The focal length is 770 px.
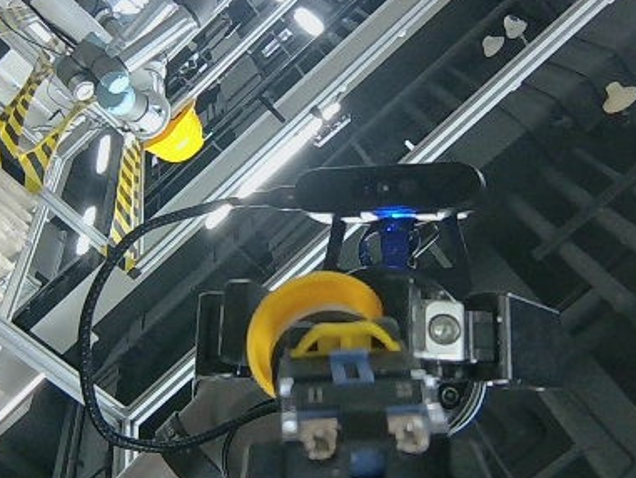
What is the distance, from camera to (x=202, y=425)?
48.8cm

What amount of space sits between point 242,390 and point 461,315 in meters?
0.270

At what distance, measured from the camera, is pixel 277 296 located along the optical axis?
219 mm

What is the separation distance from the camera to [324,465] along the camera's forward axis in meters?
0.138

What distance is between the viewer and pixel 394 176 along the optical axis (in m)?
0.348

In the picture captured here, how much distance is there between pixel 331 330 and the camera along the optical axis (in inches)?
7.36

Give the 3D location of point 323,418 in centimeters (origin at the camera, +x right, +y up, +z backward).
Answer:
(0.1, -3.3, -14.3)

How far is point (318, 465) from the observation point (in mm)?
137

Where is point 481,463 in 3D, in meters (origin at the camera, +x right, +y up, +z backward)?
(0.031, -0.042, -0.149)

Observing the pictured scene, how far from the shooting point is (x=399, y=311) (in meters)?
0.229

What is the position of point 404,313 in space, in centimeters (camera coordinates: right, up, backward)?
(2.5, -2.2, -22.8)

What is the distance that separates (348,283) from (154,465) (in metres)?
0.302

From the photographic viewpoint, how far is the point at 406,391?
14.9cm

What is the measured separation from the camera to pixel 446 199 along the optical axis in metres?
0.336
